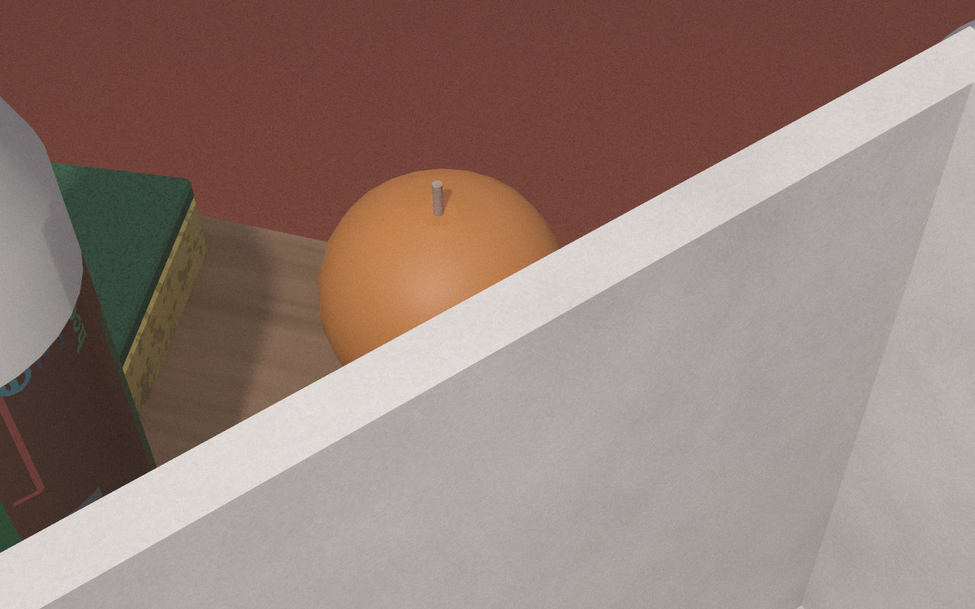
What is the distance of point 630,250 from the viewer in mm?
196

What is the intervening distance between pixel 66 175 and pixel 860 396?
23.5cm

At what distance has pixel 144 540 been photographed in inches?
6.63

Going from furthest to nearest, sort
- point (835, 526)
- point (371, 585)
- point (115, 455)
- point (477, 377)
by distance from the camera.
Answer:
point (835, 526)
point (115, 455)
point (371, 585)
point (477, 377)

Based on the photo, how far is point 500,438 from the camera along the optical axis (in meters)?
0.20

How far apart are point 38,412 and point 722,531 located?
0.13 metres

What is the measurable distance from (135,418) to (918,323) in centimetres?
16.1

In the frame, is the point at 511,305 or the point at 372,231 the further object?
the point at 372,231

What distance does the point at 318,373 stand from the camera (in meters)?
0.40

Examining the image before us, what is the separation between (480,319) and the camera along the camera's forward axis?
189 mm

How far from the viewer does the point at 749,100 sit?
1517 millimetres

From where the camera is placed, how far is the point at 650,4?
5.313 feet

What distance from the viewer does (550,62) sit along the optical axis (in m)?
1.56

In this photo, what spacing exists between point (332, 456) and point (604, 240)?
4.9cm

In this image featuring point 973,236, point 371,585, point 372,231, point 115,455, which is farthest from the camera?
point 372,231

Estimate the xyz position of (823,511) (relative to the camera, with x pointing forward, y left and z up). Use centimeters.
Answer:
(30.9, -7.2, -4.4)

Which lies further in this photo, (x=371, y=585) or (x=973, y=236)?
(x=973, y=236)

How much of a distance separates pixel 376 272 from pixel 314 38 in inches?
50.63

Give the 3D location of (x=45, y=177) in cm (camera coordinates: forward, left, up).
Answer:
(24.9, 7.7, 2.2)

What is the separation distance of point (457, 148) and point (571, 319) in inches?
51.04

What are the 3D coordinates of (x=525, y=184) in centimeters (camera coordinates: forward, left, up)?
(144.3, -3.9, 12.1)

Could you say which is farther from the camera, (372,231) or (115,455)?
(372,231)

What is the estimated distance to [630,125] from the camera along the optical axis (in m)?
1.50
